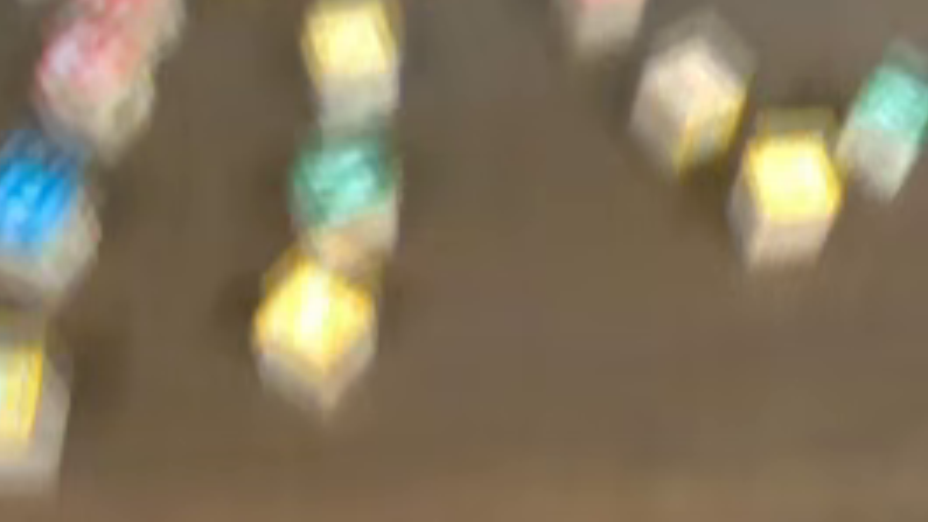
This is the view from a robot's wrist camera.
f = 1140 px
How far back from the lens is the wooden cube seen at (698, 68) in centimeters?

Roughly 45.1 centimetres from the viewpoint.

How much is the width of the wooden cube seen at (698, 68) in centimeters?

About 4.0 centimetres across.

